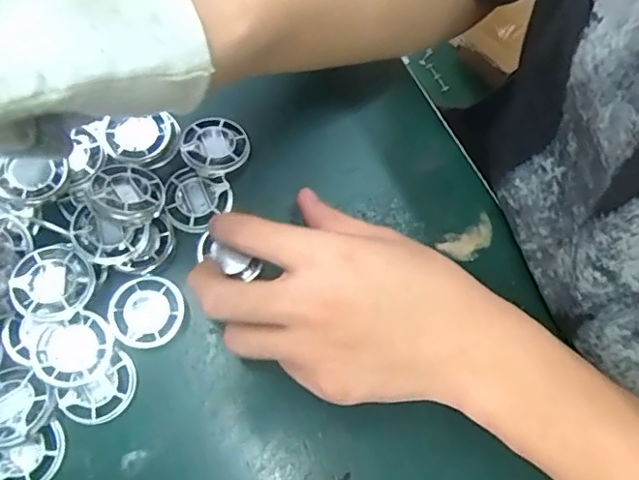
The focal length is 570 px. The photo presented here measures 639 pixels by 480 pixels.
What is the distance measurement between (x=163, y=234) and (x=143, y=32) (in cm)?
13.2

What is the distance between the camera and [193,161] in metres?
0.322

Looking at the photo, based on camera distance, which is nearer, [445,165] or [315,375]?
[315,375]

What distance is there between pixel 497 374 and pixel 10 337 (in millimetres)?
241

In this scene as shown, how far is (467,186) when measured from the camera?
341 mm

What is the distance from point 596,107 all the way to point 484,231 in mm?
108

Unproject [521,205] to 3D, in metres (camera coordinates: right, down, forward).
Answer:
(0.114, -0.019, 0.318)

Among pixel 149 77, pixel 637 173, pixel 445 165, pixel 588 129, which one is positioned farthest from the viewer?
pixel 445 165

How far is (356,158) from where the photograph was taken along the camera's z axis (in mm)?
345

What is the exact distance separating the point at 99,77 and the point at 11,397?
0.585ft

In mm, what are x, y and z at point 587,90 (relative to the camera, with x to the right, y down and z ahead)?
(117, -66, 248)

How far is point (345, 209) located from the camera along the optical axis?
0.337m

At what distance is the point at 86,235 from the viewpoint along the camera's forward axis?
0.986 feet

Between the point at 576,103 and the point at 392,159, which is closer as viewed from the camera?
the point at 576,103

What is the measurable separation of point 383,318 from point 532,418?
0.080m

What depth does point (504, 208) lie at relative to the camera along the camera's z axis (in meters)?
0.328

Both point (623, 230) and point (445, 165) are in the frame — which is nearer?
point (623, 230)

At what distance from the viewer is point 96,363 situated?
0.288 metres

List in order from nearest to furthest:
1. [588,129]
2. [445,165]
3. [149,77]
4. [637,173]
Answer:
[149,77]
[637,173]
[588,129]
[445,165]

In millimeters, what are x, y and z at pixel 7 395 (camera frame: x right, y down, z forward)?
(-156, 77, 282)

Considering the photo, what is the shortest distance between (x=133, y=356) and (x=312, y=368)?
102mm

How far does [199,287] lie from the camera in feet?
0.860

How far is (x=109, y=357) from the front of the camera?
291 mm
